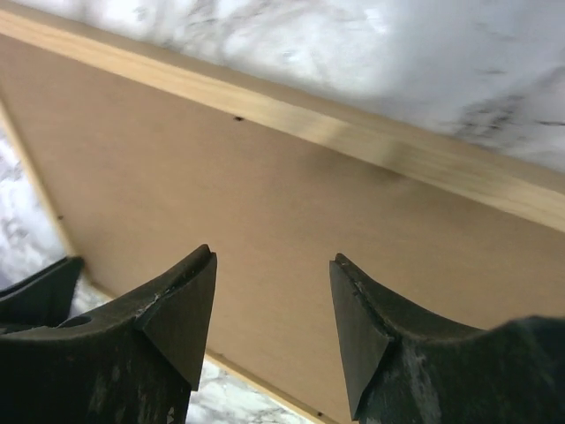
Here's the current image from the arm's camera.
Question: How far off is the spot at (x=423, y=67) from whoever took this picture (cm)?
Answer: Depth: 13.5 centimetres.

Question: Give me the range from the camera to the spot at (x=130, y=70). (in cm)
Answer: 18.4 centimetres or so.

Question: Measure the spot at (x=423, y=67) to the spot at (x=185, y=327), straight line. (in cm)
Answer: I get 13.0 centimetres.

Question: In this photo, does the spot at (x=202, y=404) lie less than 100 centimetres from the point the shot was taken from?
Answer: yes

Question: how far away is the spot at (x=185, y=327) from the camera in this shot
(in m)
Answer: I'd say 0.111 metres.

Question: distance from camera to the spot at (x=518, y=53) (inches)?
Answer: Maybe 4.7 inches.

